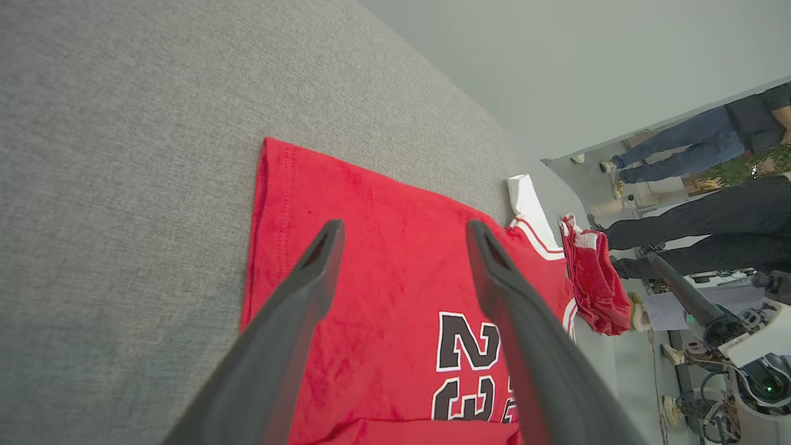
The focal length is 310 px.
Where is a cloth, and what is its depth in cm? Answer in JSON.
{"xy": [600, 294], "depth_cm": 40.9}
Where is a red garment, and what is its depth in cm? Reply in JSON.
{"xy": [391, 379], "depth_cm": 18.6}
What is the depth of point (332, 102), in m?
0.21
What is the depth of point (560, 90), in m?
0.68
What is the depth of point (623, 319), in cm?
42.4
